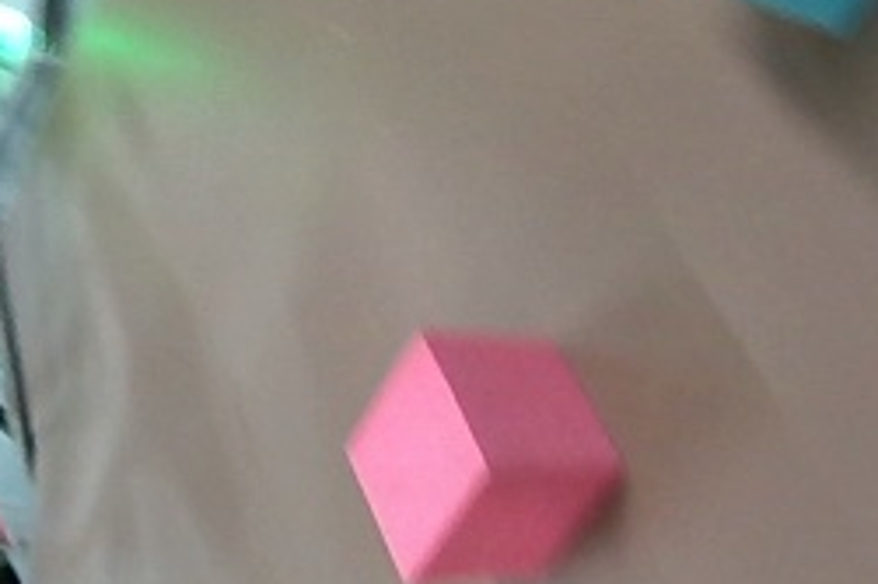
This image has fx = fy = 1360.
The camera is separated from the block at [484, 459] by 408 mm.
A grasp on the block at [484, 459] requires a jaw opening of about 80 mm.
